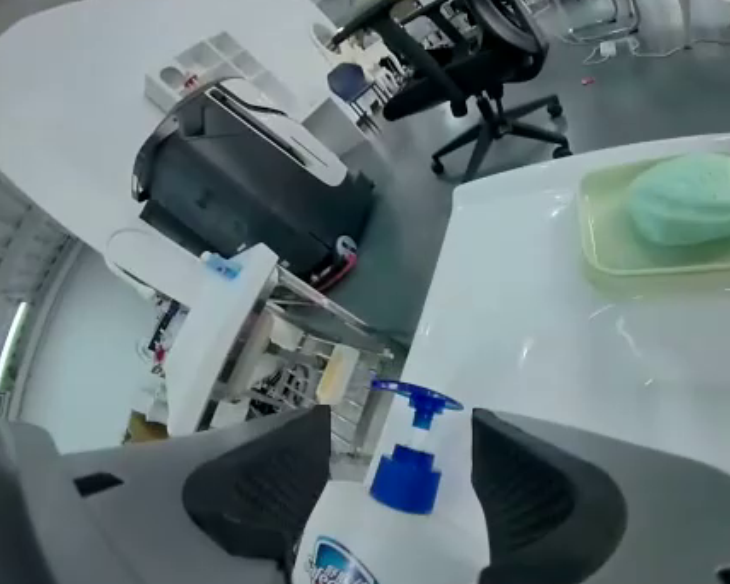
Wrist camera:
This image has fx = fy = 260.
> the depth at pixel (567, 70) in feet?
Around 3.0 feet.
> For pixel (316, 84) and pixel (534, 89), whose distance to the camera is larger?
Pixel (316, 84) is deeper.
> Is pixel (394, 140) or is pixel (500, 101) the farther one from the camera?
Pixel (394, 140) is further.
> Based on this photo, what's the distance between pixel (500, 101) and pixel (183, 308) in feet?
Somewhere around 6.5 feet.
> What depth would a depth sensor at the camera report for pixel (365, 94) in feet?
I'd say 9.1 feet.
